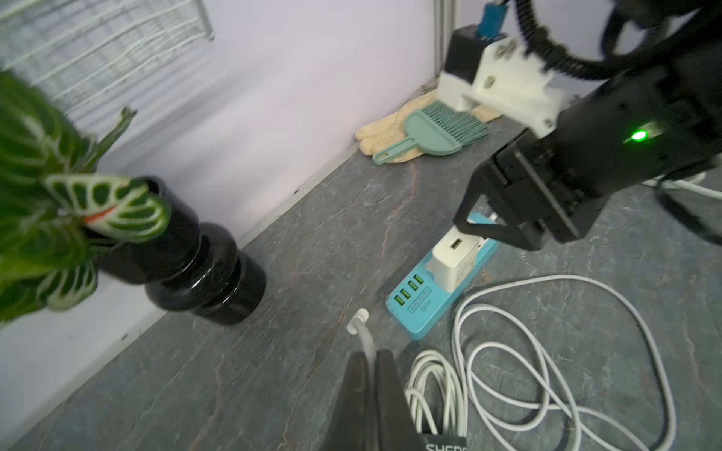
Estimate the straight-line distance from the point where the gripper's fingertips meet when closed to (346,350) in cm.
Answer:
21.7

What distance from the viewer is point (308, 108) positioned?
439 mm

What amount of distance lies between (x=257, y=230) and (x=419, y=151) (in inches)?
12.09

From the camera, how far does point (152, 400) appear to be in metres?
0.314

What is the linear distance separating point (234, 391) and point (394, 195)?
32.1cm

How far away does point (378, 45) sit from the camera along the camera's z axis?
1.560ft

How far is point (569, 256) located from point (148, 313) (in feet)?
1.938

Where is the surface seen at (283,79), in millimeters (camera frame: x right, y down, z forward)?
(-122, -209, 393)

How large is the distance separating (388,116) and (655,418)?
0.501 metres

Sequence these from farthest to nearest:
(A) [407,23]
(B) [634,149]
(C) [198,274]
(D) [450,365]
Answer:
(A) [407,23] → (C) [198,274] → (D) [450,365] → (B) [634,149]

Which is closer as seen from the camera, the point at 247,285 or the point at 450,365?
the point at 450,365

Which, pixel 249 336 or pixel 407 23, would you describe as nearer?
pixel 249 336

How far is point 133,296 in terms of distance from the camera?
0.381m

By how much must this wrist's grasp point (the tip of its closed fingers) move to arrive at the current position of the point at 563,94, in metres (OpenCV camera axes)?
(0.127, -0.125, 0.063)

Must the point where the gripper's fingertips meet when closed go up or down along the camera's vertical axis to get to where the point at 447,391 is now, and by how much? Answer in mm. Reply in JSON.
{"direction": "down", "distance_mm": 100}

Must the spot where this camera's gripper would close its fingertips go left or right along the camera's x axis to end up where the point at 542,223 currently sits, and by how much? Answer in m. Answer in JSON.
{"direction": "right", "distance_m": 0.115}

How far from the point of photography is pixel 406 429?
2.38 inches

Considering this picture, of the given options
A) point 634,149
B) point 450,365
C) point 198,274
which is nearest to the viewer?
point 634,149

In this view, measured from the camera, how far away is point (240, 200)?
441 millimetres

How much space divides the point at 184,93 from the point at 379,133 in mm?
306

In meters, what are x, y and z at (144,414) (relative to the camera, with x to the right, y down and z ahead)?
(-0.266, 0.220, 0.307)

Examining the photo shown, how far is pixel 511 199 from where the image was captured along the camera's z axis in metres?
0.162

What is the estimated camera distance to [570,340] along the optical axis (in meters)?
0.247

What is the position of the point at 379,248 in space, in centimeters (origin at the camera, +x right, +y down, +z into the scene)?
(2.5, 3.5, 35.7)

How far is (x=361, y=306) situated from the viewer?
0.317 meters

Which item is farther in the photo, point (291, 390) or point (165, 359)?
point (165, 359)

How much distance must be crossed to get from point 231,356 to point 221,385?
0.098 ft
